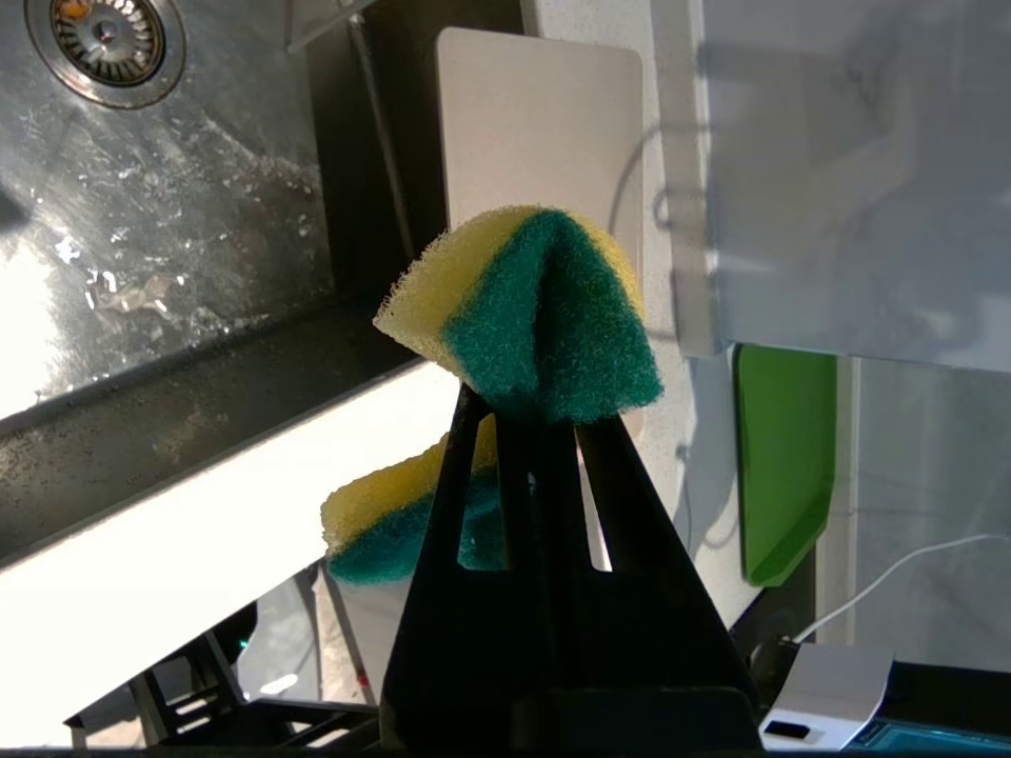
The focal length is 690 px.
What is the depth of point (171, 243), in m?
0.587
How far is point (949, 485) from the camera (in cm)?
102.4
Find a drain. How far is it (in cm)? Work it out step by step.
Location: (108, 40)
Endpoints: (39, 53), (183, 53)
Size in the image = 183 − 39 = 144 px
True size ≈ 10.6 cm
Depth = focal length × true size ÷ size in the image = 690 × 10.6 ÷ 144 = 50.8 cm
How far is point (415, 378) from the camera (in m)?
0.529
